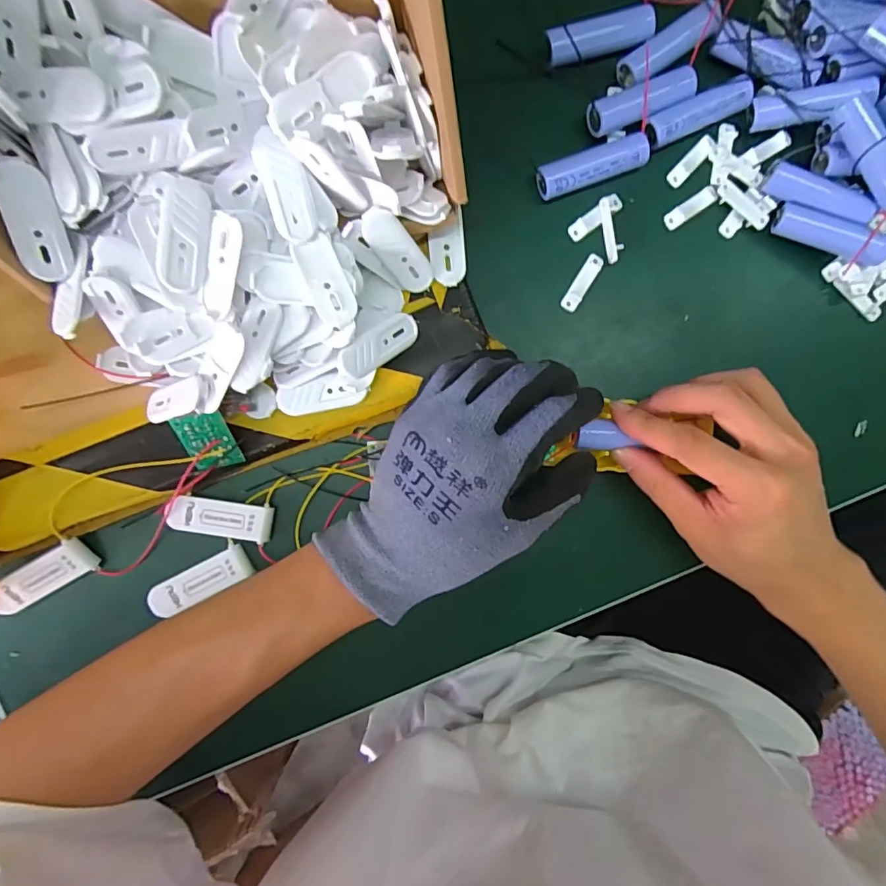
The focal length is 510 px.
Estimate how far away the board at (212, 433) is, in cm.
27.0
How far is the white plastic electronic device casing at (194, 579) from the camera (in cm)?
29.3
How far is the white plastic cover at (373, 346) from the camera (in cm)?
27.5
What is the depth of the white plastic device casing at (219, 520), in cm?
29.0
